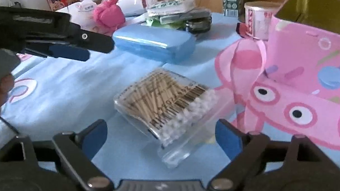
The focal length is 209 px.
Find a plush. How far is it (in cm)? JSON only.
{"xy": [108, 15], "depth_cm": 39.3}
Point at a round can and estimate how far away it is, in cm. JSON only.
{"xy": [258, 19], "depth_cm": 30.3}
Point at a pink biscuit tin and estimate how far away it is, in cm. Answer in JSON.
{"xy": [333, 50], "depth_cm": 14.2}
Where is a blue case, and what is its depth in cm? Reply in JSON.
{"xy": [154, 43], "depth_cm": 27.0}
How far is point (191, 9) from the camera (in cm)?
33.9
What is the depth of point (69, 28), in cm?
15.5
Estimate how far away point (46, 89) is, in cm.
26.2
